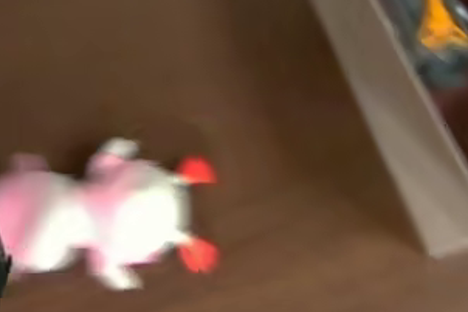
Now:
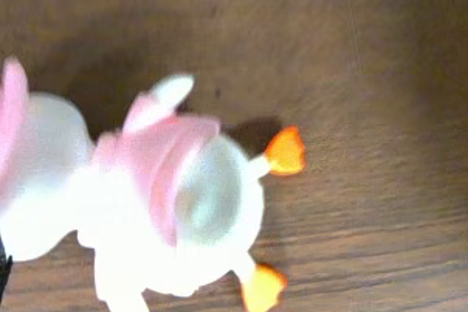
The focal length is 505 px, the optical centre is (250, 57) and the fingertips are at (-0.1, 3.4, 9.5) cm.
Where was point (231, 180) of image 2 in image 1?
[166, 192]
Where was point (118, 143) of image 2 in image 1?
[91, 186]
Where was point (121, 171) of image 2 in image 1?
[95, 197]
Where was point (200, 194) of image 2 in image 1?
[143, 196]
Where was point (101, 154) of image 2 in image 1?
[82, 190]
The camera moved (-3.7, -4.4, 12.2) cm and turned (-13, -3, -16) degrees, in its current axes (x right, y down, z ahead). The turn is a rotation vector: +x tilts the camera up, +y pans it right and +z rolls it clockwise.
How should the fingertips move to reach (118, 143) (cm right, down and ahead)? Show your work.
Match in image 1: (91, 186)
Lens distortion: small
With the camera's turn undone = (91, 186) rotated by (13, 3, 16) degrees = (110, 26)
Parallax in y = 26 − 143 = -117 px
Pixels from centre = 26 − 57 = -31 px
Depth = (focal length × move down − pixels from centre × move ahead) / parallax = (505 × (-4.4) − (-31) × 12.2) / (-117) = (-2222 − (-378.2)) / (-117) = -1843.8 / (-117) = 15.8 cm
Right of the camera = (x − centre x) × depth / focal length = (118 − 250) × 15.8 / 505 = -4.1 cm
Down from the camera = (y − centre y) × depth / focal length = (143 − 57) × 15.8 / 505 = 2.7 cm
Offset = (right, down, depth) − fingertips = (-4.1, 2.7, 15.8) − (-0.1, 3.4, 9.5) = (-4.0, -0.7, 6.3) cm
Between the fingers? no
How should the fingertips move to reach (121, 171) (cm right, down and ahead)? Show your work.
Match in image 1: (95, 197)
Lens distortion: small
With the camera's turn undone = (95, 197) rotated by (13, 3, 16) degrees = (111, 37)
Parallax in y = 37 − 171 = -134 px
Pixels from centre = 37 − 57 = -20 px
Depth = (focal length × move down − pixels from centre × move ahead) / parallax = (505 × (-4.4) − (-20) × 12.2) / (-134) = (-2222 − (-244)) / (-134) = -1978 / (-134) = 14.8 cm
Right of the camera = (x − centre x) × depth / focal length = (121 − 250) × 14.8 / 505 = -3.8 cm
Down from the camera = (y − centre y) × depth / focal length = (171 − 57) × 14.8 / 505 = 3.3 cm
Offset = (right, down, depth) − fingertips = (-3.8, 3.3, 14.8) − (-0.1, 3.4, 9.5) = (-3.7, -0.1, 5.3) cm
Between the fingers? no
